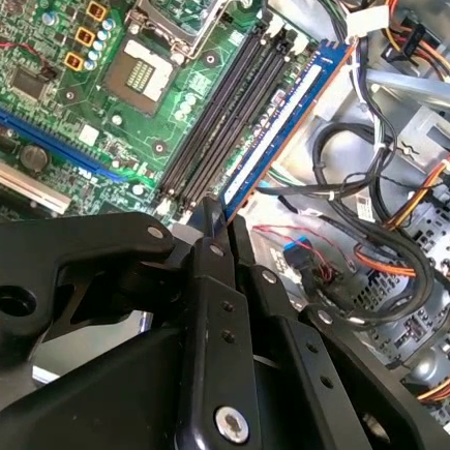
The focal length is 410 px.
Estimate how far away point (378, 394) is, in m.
0.090
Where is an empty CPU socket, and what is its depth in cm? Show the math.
Location: (139, 75)
Edges: (113, 60), (166, 92)
Size in the image = √((166 − 113)² + (92 − 60)²) = 62 px
Physical size ≈ 4.3 cm
Depth = focal length × physical size / size in the image = 410 × 4.3 / 62 = 28.4 cm
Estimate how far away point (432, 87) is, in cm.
20.4
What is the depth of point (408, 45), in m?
0.271
